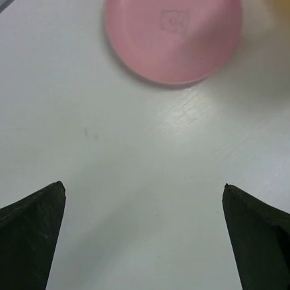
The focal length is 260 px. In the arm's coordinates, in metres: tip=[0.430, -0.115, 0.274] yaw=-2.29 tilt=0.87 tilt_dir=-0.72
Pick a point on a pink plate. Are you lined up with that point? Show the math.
Pink plate: pixel (173, 36)
Where the gripper would land if it went straight down: (151, 170)
Error right in the picture ≈ 0.034 m
Error up in the picture ≈ 0.203 m
Picture right, in the arm's axes = (cos(yaw), sin(yaw)) = (cos(-2.29), sin(-2.29)) = (-0.659, -0.752)
Picture up, in the arm's axes = (-sin(yaw), cos(yaw)) = (0.752, -0.659)
Move = error right × picture right + error up × picture up = 0.034 × (-0.659, -0.752) + 0.203 × (0.752, -0.659) = (0.130, -0.159) m
Goal = tip + move = (0.430, -0.115) + (0.130, -0.159) = (0.560, -0.274) m
Length of the move = √(0.130² + (-0.159)²) = 0.205 m
Lined up (within 0.02 m)? 0.205 ≥ 0.02, so no
